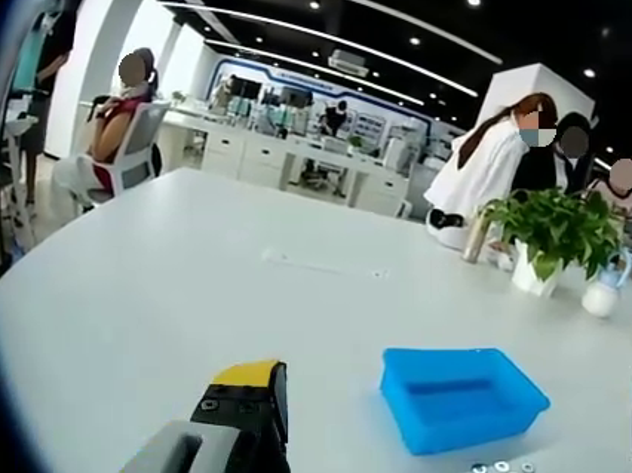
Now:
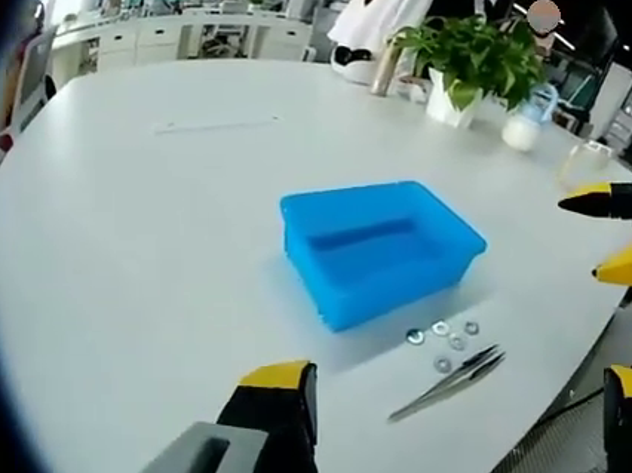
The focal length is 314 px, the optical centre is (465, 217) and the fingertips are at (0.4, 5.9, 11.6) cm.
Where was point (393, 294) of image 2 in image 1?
[467, 435]
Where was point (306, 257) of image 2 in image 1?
[400, 398]
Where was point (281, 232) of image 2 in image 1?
[379, 374]
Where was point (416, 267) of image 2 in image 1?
[488, 418]
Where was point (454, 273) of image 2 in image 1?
[520, 425]
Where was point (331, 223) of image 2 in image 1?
[424, 374]
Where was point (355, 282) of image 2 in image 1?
[438, 422]
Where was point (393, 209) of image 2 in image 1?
[475, 370]
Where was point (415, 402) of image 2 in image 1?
out of view
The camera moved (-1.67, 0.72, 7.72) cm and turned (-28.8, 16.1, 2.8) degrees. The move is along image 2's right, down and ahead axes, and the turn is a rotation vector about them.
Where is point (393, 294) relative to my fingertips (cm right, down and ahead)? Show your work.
In image 1: (467, 435)
Lens distortion: too large to triangulate
Depth by eye ~ 24.4 cm
Right of the camera ~ -5.8 cm
Down from the camera ~ 6.2 cm
From the fingertips = (right, down, depth) - fingertips = (-5.8, 6.2, 24.4) - (0.4, 5.9, 11.6) = (-6.2, 0.3, 12.8) cm
Between the fingers? no
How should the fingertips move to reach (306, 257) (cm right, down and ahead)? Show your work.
In image 1: (400, 398)
Lens distortion: too large to triangulate
Depth by eye ~ 21.6 cm
Right of the camera ~ -12.1 cm
Down from the camera ~ 3.0 cm
From the fingertips = (right, down, depth) - fingertips = (-12.1, 3.0, 21.6) - (0.4, 5.9, 11.6) = (-12.5, -2.9, 10.0) cm
Between the fingers? no
